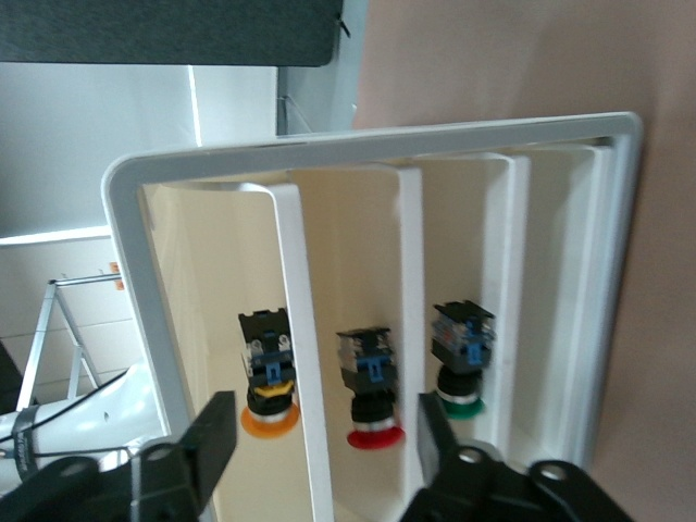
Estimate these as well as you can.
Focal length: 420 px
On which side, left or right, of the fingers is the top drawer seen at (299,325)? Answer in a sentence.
Relative to my fingers, the top drawer seen at (299,325) is on my left.
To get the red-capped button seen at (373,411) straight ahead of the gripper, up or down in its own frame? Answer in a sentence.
To aim directly at the red-capped button seen at (373,411), the end effector must shift, in its own frame, down.
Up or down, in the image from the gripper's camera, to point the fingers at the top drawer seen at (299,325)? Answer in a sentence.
To be aimed dead at the top drawer seen at (299,325), I should move in my camera view up.
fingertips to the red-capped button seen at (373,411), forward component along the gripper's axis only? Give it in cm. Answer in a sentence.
In the pointing direction, the distance still to close between the jaws and the red-capped button seen at (373,411) is 11.0 centimetres.
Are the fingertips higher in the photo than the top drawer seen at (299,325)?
No.
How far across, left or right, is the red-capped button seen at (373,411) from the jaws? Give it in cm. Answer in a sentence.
The sideways correction needed to align the end effector with the red-capped button seen at (373,411) is 2.5 centimetres right.
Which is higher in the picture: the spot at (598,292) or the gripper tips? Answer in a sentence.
The spot at (598,292) is higher in the picture.
